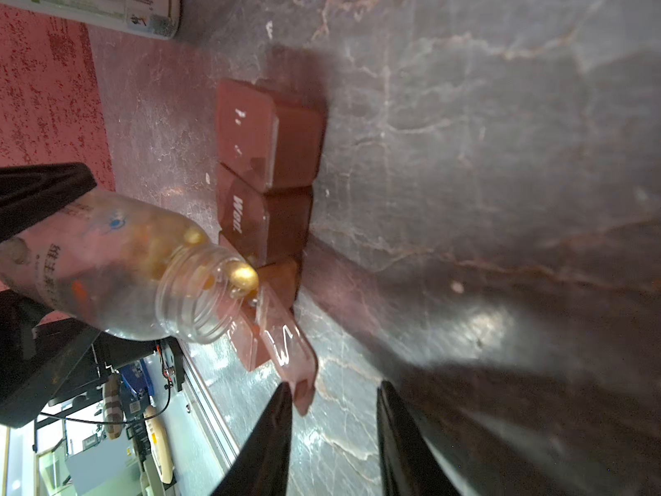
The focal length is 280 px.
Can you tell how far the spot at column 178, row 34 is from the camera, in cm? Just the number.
17.5

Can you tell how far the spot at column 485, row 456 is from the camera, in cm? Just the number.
7.8

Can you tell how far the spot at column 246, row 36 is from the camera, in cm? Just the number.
12.2

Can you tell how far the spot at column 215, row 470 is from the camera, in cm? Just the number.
33.0

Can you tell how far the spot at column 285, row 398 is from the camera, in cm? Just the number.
8.6

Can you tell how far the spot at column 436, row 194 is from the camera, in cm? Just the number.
7.3

